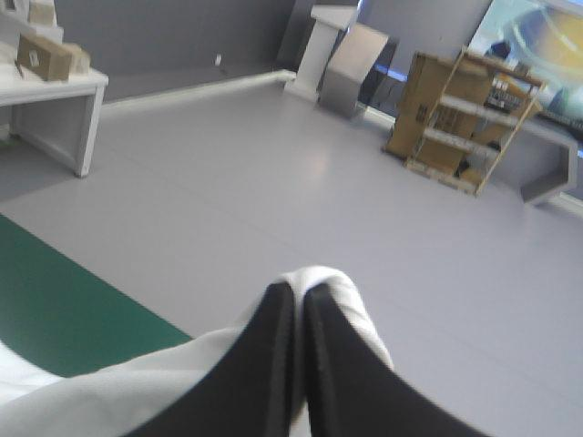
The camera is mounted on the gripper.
40 centimeters: is the surface at (118, 339) farther than that from the camera?
A: Yes B: No

A

The surface at (386, 94) is it farther from camera than the surface at (43, 282)?
A: Yes B: No

A

Is the surface at (213, 378) further away from the camera than the surface at (46, 113)?
A: Yes B: No

B

